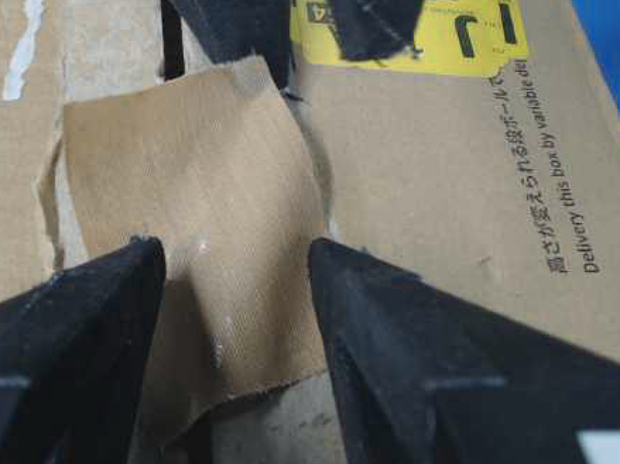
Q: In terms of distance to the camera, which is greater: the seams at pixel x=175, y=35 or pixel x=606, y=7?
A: pixel x=606, y=7
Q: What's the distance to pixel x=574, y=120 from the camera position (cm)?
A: 21.7 cm
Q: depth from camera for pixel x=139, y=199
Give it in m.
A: 0.181 m
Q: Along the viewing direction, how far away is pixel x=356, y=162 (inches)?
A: 7.7 in
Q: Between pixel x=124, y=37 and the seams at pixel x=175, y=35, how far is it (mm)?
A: 14 mm
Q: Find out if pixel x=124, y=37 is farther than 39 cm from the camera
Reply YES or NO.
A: NO
